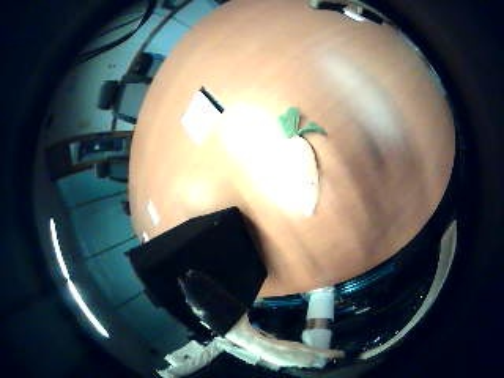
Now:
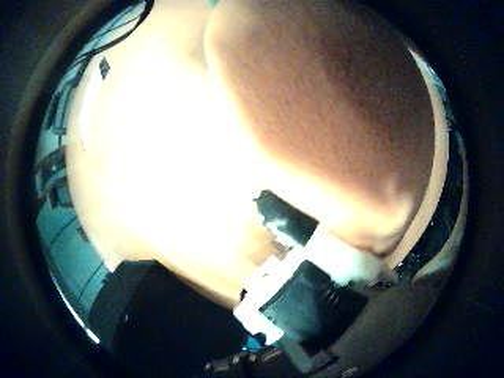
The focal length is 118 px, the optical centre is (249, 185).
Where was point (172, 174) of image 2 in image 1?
[267, 165]
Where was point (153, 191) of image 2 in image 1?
[257, 170]
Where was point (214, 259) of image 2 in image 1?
[271, 200]
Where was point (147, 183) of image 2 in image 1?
[255, 167]
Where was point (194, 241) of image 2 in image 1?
[266, 190]
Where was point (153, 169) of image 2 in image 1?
[260, 163]
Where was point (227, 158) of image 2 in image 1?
[285, 163]
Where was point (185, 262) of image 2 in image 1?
[255, 204]
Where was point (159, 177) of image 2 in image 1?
[262, 166]
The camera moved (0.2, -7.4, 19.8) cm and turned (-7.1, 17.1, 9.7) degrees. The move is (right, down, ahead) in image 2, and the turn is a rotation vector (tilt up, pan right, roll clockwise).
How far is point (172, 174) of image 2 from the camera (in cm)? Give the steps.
Same point in image 1: (267, 165)
Lens distortion: too large to triangulate
Depth ~ 7.2 cm
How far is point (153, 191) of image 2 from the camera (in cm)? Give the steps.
Same point in image 1: (257, 170)
Lens distortion: too large to triangulate
Depth ~ 8.0 cm
